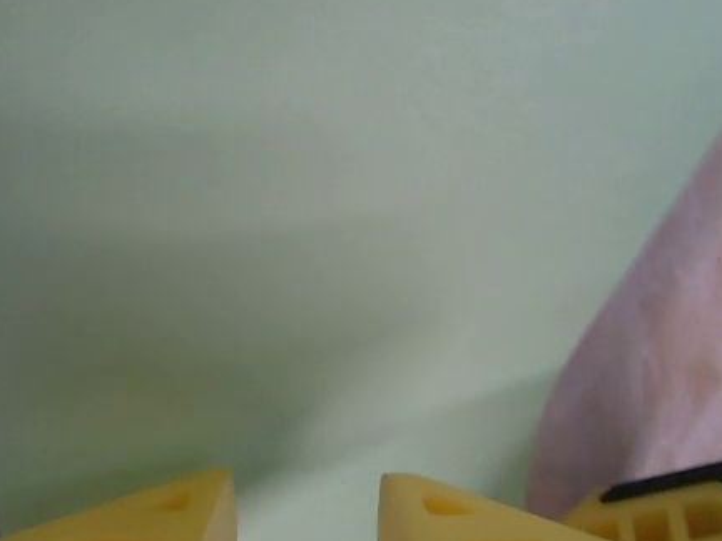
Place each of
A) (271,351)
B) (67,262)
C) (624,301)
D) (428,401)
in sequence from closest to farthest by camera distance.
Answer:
(67,262) → (271,351) → (428,401) → (624,301)

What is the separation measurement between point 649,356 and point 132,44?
7.29 inches

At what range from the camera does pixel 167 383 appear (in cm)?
9.4

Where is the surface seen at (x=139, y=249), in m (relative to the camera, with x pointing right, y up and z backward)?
(-0.032, 0.003, -0.092)

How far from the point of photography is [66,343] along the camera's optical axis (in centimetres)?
8.7

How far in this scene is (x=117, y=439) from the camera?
0.091 metres

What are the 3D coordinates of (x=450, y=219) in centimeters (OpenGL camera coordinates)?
(1.9, 1.1, -14.3)

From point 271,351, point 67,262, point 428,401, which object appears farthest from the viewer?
point 428,401

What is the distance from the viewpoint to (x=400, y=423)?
0.132m

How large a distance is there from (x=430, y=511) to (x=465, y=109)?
3.57 inches

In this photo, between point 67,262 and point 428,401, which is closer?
point 67,262

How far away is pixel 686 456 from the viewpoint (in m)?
0.235

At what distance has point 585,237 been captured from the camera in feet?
0.624

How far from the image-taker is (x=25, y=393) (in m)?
0.085

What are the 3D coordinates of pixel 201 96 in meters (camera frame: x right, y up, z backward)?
(-0.024, 0.027, -0.098)

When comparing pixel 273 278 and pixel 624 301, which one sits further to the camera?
pixel 624 301

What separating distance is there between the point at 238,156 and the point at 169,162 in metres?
0.011

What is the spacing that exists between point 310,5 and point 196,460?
0.076 m

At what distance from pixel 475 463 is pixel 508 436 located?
0.014 meters

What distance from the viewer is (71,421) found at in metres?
0.088

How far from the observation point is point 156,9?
0.095m

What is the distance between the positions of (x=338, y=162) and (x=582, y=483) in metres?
0.123

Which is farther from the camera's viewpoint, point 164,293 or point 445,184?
point 445,184
